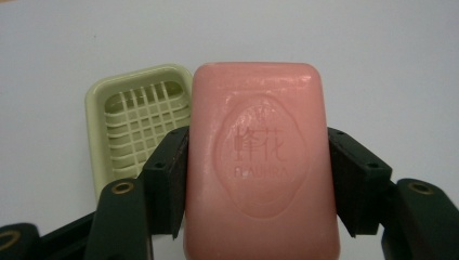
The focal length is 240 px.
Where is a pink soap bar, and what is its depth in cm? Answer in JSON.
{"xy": [260, 211], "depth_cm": 7.5}
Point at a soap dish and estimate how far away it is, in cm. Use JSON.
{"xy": [139, 100], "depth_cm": 20.0}
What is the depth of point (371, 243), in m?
0.17
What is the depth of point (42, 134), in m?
0.20
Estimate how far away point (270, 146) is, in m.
0.08
